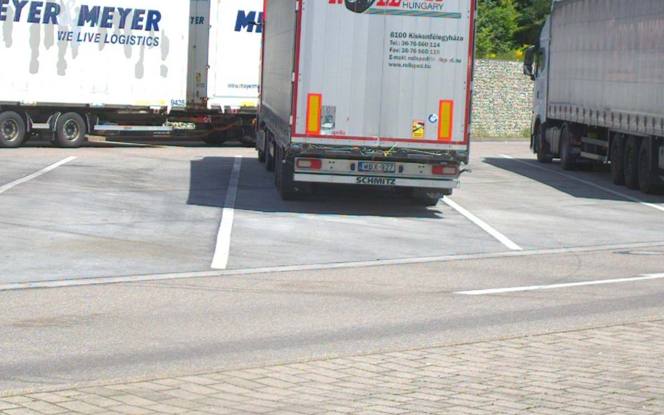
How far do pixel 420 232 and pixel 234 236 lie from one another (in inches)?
114

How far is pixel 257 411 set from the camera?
897 cm

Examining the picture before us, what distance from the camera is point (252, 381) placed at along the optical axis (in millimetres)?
9701

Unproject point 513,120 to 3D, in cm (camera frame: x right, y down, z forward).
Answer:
(616, -294, 6456)

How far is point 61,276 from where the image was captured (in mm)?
17975

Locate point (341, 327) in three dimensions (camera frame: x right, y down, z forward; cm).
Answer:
(7, 85, 1355)

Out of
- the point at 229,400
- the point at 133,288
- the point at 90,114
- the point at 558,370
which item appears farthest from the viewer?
the point at 90,114

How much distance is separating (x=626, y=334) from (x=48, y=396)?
4567 mm

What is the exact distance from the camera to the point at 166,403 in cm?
905

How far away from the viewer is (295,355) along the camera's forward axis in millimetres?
11888

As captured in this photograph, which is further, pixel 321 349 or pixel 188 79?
pixel 188 79

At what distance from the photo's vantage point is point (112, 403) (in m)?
8.93

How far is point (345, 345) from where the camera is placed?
1251 cm

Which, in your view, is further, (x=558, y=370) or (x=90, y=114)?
(x=90, y=114)

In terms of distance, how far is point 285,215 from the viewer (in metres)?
26.0

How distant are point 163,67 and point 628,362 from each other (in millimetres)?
35832

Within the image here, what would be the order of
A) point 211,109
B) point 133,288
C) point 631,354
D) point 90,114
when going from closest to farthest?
point 631,354, point 133,288, point 90,114, point 211,109

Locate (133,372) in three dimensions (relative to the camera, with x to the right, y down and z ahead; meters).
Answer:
(-1.14, 0.94, 10.90)

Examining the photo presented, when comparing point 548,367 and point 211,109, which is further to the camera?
point 211,109

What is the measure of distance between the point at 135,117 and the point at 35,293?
30454 mm

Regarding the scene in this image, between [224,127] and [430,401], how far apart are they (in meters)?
39.4

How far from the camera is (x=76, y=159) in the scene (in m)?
38.0

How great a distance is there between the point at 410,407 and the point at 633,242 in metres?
15.5
